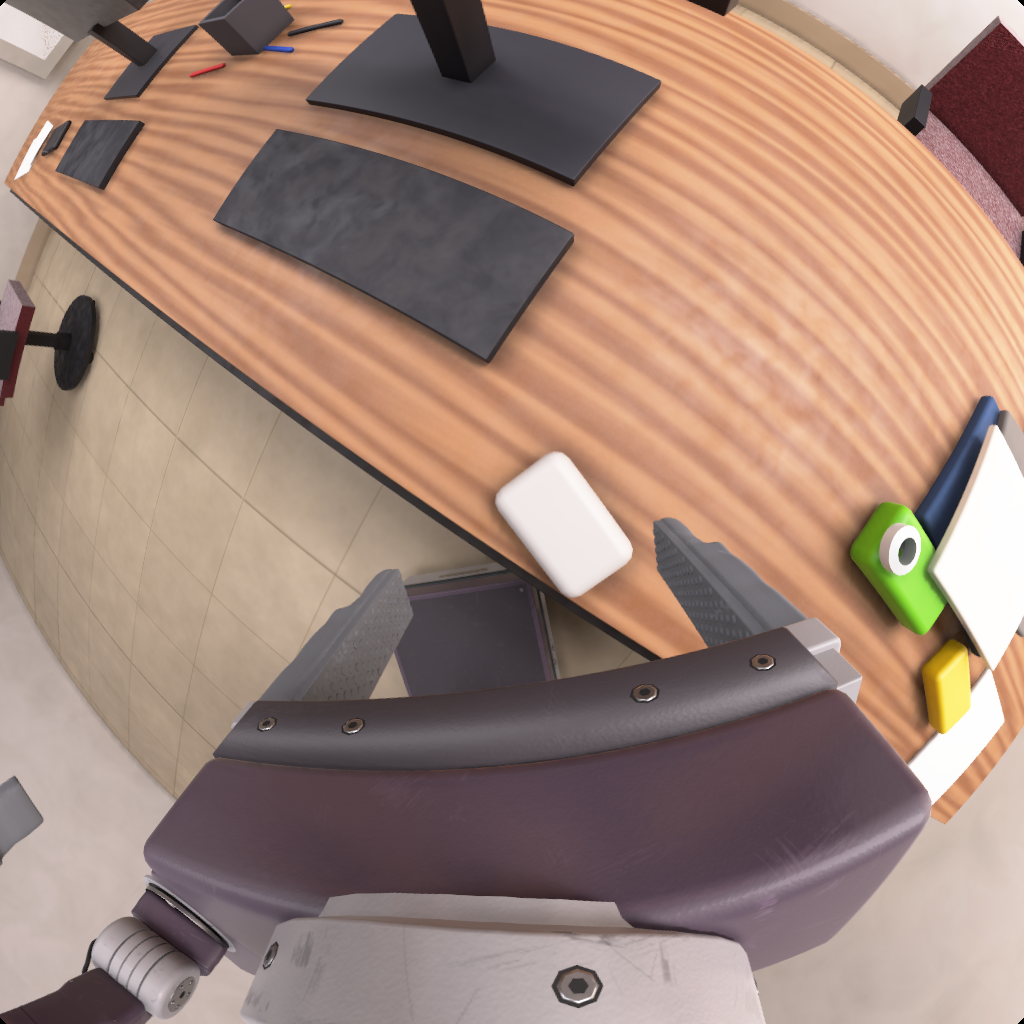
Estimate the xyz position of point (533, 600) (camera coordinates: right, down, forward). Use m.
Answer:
(0.050, 0.206, 0.998)

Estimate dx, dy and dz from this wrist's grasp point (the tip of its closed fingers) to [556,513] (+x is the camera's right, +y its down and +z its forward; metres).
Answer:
(0.037, -0.024, 0.239)

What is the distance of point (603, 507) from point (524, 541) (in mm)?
86

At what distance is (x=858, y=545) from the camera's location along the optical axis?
1.299ft

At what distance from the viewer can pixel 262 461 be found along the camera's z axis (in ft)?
4.250

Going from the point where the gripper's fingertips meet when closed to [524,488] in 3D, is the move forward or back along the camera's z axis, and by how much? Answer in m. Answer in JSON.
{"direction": "forward", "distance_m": 0.240}

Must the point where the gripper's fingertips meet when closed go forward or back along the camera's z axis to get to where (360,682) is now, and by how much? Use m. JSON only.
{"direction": "back", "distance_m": 0.055}

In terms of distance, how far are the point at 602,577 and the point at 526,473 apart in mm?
130

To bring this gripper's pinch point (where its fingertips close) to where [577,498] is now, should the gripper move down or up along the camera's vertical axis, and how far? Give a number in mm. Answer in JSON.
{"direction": "up", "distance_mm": 39}

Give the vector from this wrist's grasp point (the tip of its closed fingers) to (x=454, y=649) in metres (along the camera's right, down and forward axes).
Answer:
(-0.151, 0.318, 0.858)

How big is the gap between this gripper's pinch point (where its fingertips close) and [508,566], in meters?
0.354

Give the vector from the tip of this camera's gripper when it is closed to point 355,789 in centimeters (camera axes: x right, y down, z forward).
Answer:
(-3.0, 1.5, -13.3)

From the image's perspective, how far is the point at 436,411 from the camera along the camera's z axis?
17.94 inches

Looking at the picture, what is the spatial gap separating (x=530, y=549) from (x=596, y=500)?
8.3cm

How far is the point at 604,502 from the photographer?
0.449m

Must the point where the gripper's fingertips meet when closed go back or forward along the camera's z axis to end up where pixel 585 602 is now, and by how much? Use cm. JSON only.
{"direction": "forward", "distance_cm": 28.4}

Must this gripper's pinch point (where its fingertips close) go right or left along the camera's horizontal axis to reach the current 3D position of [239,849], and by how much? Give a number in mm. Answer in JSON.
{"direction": "left", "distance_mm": 45}

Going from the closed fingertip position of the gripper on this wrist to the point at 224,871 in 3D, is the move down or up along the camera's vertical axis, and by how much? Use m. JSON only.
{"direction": "down", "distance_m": 0.023}

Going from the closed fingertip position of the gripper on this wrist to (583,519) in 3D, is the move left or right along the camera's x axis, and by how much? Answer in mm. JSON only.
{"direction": "right", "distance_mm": 63}

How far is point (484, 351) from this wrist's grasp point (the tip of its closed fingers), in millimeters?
302
